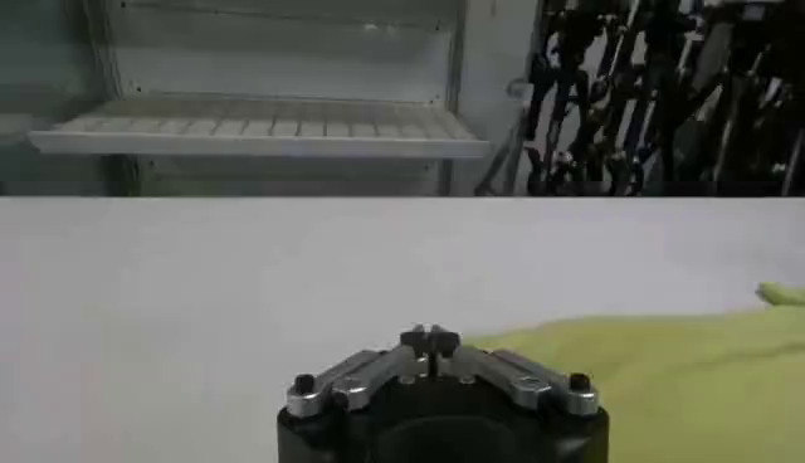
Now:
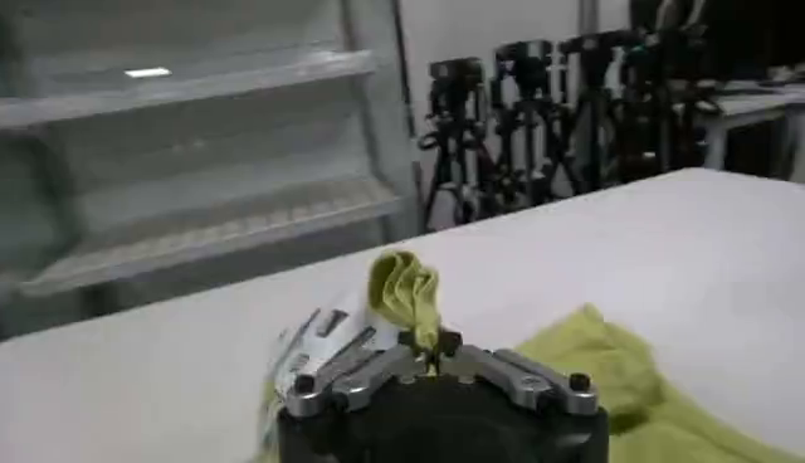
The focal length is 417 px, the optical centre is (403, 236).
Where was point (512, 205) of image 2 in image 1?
[594, 186]
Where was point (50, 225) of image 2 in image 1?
[77, 74]
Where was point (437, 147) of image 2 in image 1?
[530, 96]
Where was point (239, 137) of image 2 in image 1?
[308, 25]
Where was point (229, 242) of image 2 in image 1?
[277, 144]
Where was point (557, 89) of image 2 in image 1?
[683, 64]
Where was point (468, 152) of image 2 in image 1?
[569, 111]
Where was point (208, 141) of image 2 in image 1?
[272, 20]
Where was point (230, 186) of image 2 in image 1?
[285, 81]
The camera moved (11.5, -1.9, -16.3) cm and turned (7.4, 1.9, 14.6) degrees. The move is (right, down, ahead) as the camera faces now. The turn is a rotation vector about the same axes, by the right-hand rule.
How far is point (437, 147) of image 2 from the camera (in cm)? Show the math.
Same point in image 1: (530, 96)
Lens distortion: small
Without the rotation = (530, 96) rotated by (-7.4, -1.9, -14.6) degrees = (480, 130)
Disparity in x = 480 - 437 = 43 px
Pixels from centre = 480 - 403 = 77 px
Depth = (focal length * move right - pixels from centre * move ahead) / disparity = (417 * 11.5 - 77 * (-16.3)) / 43 = (4795.5 - (-1255.1)) / 43 = 6050.6 / 43 = 140.7 cm
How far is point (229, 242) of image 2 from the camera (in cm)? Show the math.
Same point in image 1: (277, 144)
Lens distortion: small
Without the rotation = (277, 144) rotated by (-7.4, -1.9, -14.6) degrees = (252, 234)
Disparity in x = 252 - 229 = 23 px
Pixels from centre = 252 - 403 = -151 px
Depth = (focal length * move right - pixels from centre * move ahead) / disparity = (417 * 11.5 - (-151) * (-16.3)) / 23 = (4795.5 - 2461.3) / 23 = 2334.2 / 23 = 101.5 cm
